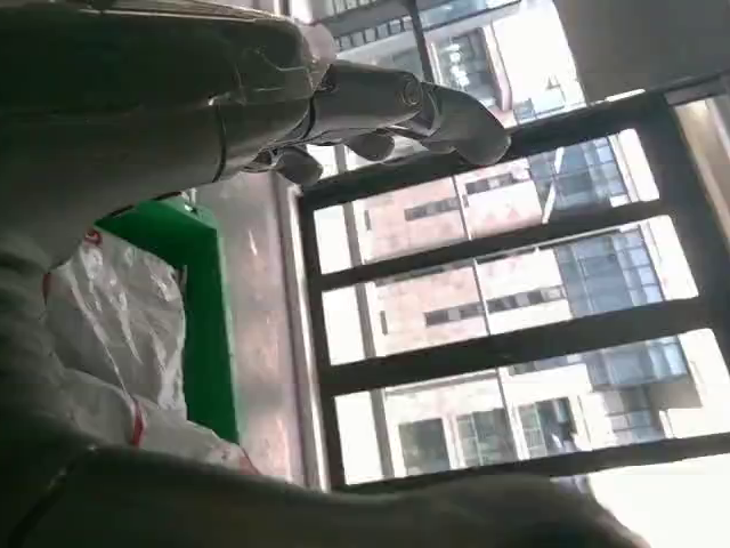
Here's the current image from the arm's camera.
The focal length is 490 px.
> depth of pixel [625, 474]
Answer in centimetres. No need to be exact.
204 cm
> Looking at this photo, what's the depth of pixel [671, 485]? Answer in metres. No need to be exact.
1.98 m
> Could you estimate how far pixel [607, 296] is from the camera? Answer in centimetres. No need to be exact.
227 cm
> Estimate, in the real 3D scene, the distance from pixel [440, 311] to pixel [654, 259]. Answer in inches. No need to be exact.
41 in
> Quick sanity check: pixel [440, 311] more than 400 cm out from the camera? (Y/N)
N
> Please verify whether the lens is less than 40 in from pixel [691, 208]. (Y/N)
N
